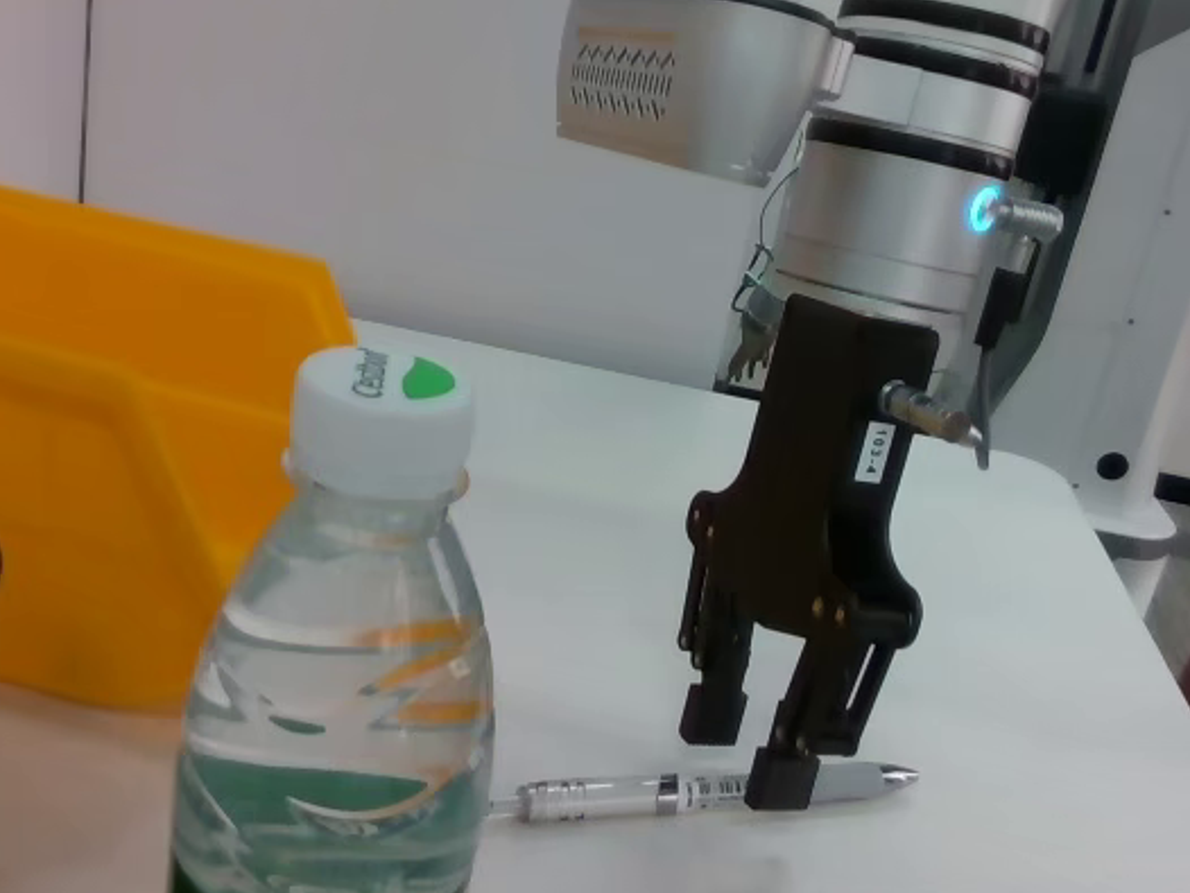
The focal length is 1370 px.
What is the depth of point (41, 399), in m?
0.388
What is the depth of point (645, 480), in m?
0.670
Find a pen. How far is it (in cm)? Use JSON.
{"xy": [645, 794], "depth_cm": 42.6}
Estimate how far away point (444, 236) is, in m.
0.838
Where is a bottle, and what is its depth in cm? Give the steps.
Location: (351, 686)
Endpoints: (208, 636), (490, 657)
Size in the image = sqrt((490 - 208)^2 + (657 - 636)^2) = 283 px
Physical size: about 5.1 cm
Distance from the camera = focal length * physical size / size in the image = 1370 * 5.1 / 283 = 24.7 cm
